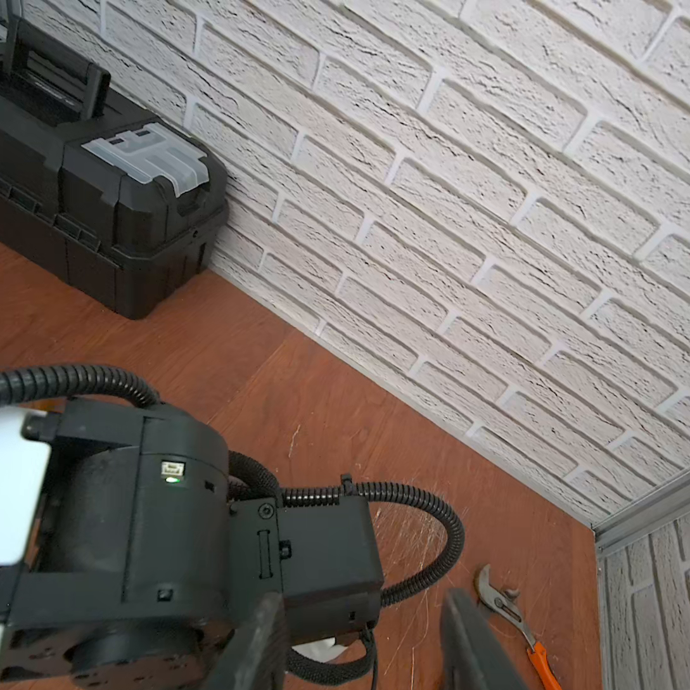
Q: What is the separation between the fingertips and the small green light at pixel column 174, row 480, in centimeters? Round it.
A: 9 cm
